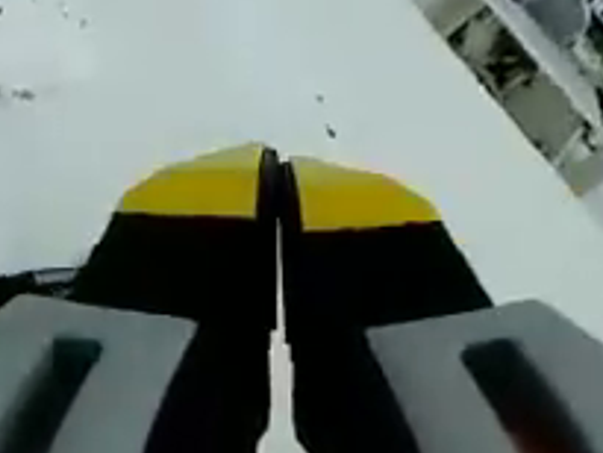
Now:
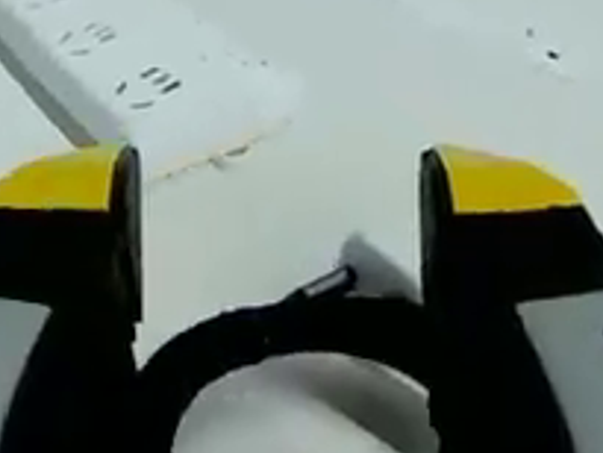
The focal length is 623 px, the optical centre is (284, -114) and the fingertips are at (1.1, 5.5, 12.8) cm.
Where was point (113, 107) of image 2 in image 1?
out of view
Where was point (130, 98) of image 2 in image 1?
out of view
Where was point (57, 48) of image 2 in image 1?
out of view
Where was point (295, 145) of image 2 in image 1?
[74, 112]
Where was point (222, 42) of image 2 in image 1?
out of view
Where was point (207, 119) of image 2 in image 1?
[15, 56]
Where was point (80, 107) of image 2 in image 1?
out of view
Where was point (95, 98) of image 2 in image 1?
out of view
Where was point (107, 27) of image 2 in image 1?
out of view
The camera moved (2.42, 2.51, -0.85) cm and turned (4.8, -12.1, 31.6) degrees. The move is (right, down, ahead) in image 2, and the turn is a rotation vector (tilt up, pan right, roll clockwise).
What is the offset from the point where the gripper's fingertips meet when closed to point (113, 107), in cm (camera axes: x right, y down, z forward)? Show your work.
Match in image 1: out of view, so can't triangulate
Estimated depth ≈ 22.3 cm
Right of the camera ≈ -6.6 cm
Down from the camera ≈ 8.5 cm
From the fingertips = (right, down, depth) − fingertips = (-6.6, 8.5, 22.3) − (1.1, 5.5, 12.8) = (-7.7, 3.0, 9.5) cm
Between the fingers? no
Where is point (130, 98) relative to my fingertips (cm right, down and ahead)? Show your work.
Match in image 1: out of view, so can't triangulate
Estimated depth ≈ 22.6 cm
Right of the camera ≈ -5.9 cm
Down from the camera ≈ 8.2 cm
From the fingertips = (right, down, depth) − fingertips = (-5.9, 8.2, 22.6) − (1.1, 5.5, 12.8) = (-7.0, 2.7, 9.8) cm
Between the fingers? no
